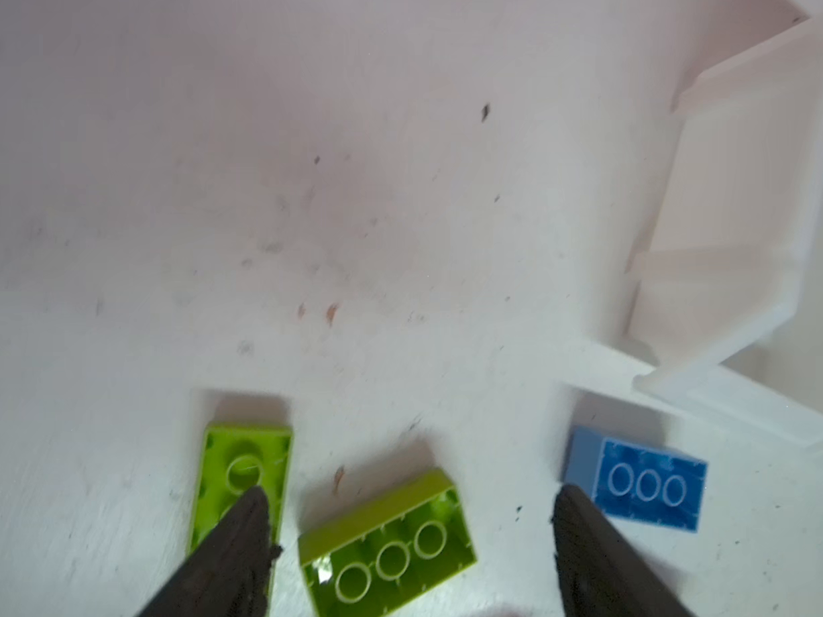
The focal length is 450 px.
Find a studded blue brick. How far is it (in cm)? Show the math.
Position in the image: (642, 484)
Opposite edges: (566, 462), (700, 501)
Size in pixels = √((700 − 566)² + (501 − 462)²) = 140 px
Real size ≈ 6.9 cm
Depth = focal length × real size / size in pixels = 450 × 6.9 / 140 = 22.2 cm
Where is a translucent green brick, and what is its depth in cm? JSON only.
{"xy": [244, 453], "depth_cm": 17.1}
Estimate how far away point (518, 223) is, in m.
0.219
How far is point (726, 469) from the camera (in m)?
0.252
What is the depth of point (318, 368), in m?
0.188
